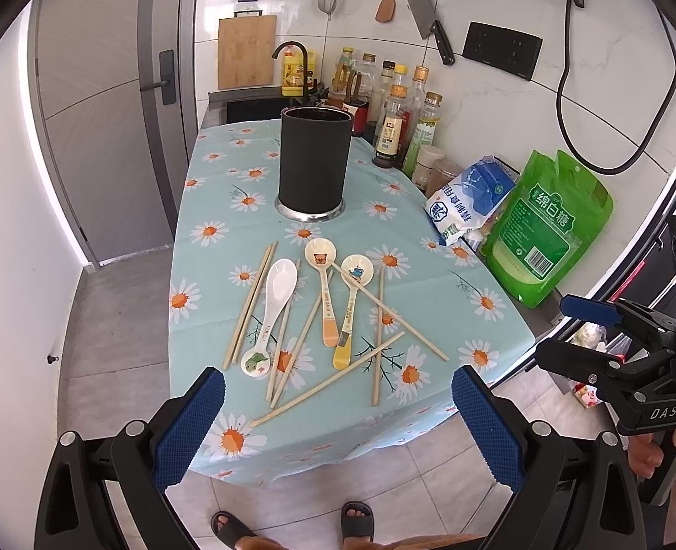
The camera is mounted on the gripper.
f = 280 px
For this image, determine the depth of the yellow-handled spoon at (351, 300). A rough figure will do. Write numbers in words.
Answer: Thirty-four centimetres.
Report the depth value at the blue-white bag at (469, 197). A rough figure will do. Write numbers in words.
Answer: Forty-four centimetres.
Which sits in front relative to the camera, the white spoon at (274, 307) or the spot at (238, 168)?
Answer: The white spoon at (274, 307).
